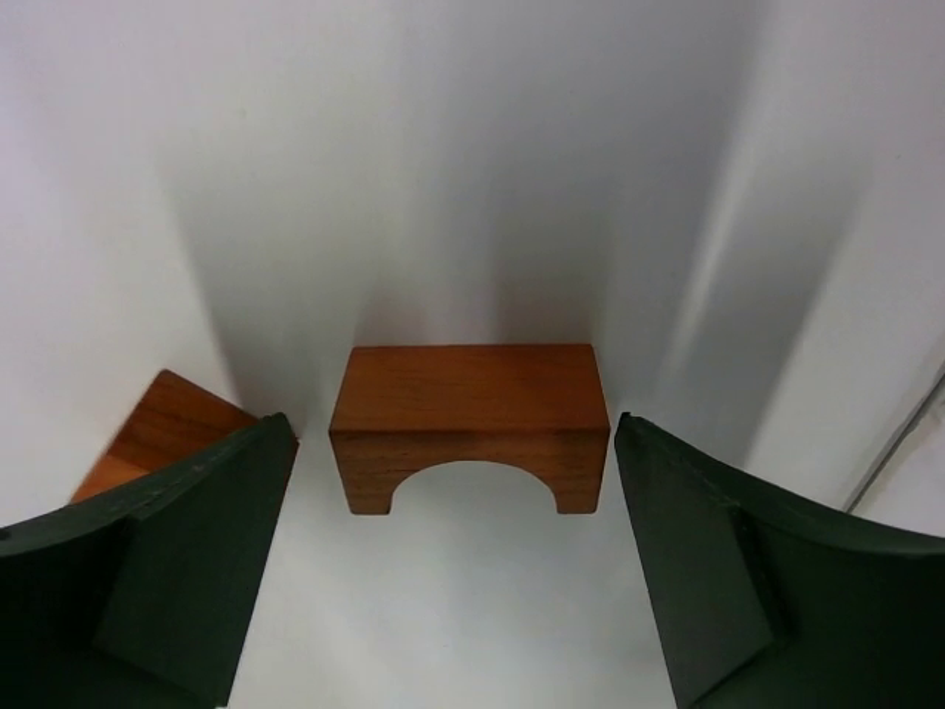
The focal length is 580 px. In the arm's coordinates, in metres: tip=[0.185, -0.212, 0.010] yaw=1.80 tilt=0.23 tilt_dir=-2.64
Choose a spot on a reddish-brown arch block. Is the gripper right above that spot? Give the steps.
Reddish-brown arch block: pixel (523, 406)
Spot straight below the gripper: (454, 406)
Error right in the image ≈ 0.018 m
Error up in the image ≈ 0.019 m
Image right, in the arm's axes = (cos(yaw), sin(yaw)) = (cos(1.80), sin(1.80)) = (-0.227, 0.974)
Image up, in the arm's axes = (-sin(yaw), cos(yaw)) = (-0.974, -0.227)
Move = error right × image right + error up × image up = 0.018 × (-0.227, 0.974) + 0.019 × (-0.974, -0.227) = (-0.023, 0.013) m
Target = tip + move = (0.185, -0.212) + (-0.023, 0.013) = (0.162, -0.199) m
Distance to move = √((-0.023)² + 0.013²) = 0.026 m
Lined up (within 0.02 m)? 0.026 ≥ 0.02, so no
